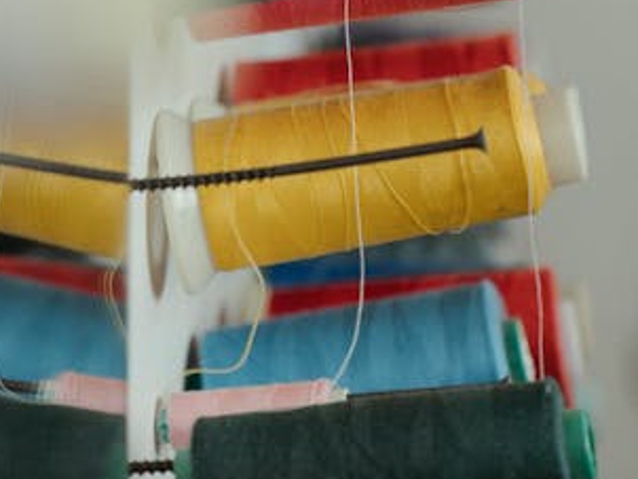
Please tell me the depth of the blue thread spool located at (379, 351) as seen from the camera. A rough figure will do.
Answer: 738 mm.
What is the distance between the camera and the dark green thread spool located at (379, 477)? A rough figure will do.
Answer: 634 mm.
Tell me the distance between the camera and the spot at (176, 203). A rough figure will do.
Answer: 703 mm.
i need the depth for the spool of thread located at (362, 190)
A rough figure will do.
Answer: 704 mm.
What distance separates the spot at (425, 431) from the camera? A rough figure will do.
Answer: 637 mm.
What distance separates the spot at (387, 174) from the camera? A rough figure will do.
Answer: 702 mm.
